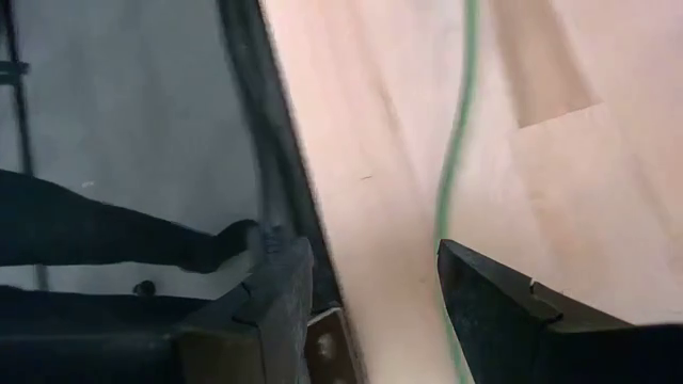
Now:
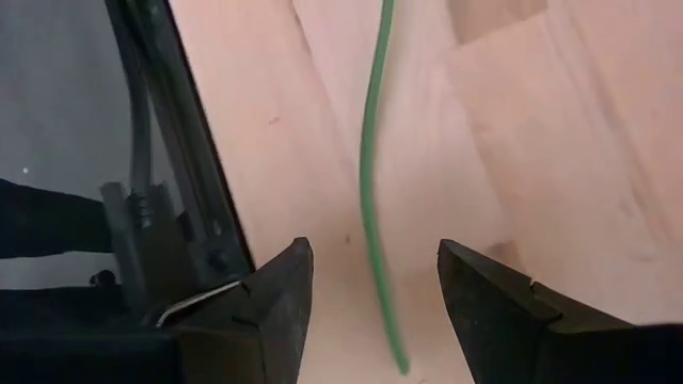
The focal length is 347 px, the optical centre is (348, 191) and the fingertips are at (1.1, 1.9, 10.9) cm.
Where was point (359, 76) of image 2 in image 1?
[437, 151]
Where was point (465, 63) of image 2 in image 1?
[525, 143]
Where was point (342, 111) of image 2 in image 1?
[422, 177]
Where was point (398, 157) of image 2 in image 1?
[468, 216]
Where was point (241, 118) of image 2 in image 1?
[337, 174]
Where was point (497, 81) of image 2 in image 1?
[551, 159]
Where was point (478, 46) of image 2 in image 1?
[536, 130]
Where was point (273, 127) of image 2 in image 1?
[364, 182]
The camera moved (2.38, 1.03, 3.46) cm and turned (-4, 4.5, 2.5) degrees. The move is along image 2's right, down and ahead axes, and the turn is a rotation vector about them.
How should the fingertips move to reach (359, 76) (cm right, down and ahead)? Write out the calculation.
Same point in image 1: (437, 151)
Lens distortion: small
With the camera's turn undone = (437, 151) rotated by (4, -4.5, -2.5) degrees = (407, 124)
Shift in x = 407 - 359 = 48 px
Pixels from centre = 407 - 348 = 59 px
Depth = (focal length * move right - pixels from centre * move ahead) / shift = (347 * 2.38 - 59 * 3.46) / 48 = (825.86 - 204.14) / 48 = 621.72 / 48 = 13.0 cm
Right of the camera = (x - centre x) * depth / focal length = (359 - 348) * 13.0 / 347 = 0.4 cm
Down from the camera = (y - centre y) * depth / focal length = (76 - 191) * 13.0 / 347 = -4.3 cm
Offset = (right, down, depth) - fingertips = (0.4, -4.3, 13.0) - (1.1, 1.9, 10.9) = (-0.7, -6.2, 2.1) cm
Between the fingers? no
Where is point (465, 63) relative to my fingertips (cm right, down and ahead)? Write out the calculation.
Same point in image 1: (525, 143)
Lens distortion: small
With the camera's turn undone = (525, 143) rotated by (4, -4.5, -2.5) degrees = (491, 113)
Shift in y = 113 - 63 = 50 px
Pixels from centre = 113 - 191 = -78 px
Depth = (focal length * move down - pixels from centre * move ahead) / shift = (347 * 1.03 - (-78) * 3.46) / 50 = (357.41 - (-269.88)) / 50 = 627.29 / 50 = 12.5 cm
Right of the camera = (x - centre x) * depth / focal length = (465 - 348) * 12.5 / 347 = 4.2 cm
Down from the camera = (y - centre y) * depth / focal length = (63 - 191) * 12.5 / 347 = -4.6 cm
Offset = (right, down, depth) - fingertips = (4.2, -4.6, 12.5) - (1.1, 1.9, 10.9) = (3.1, -6.5, 1.6) cm
Between the fingers? no
